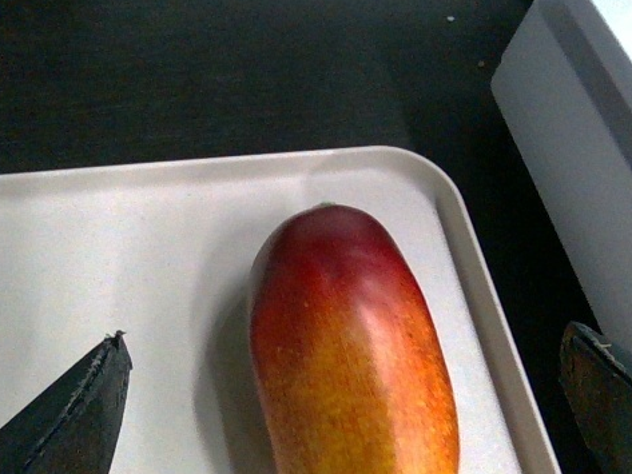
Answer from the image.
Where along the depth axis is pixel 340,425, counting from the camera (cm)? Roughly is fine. 14 cm
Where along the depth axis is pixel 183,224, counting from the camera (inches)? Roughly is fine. 9 in
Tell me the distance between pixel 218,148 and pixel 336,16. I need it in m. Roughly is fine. 0.12 m
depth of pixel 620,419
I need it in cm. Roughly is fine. 9 cm
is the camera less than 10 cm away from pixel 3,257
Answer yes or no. no
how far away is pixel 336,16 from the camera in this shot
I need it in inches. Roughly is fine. 12 in
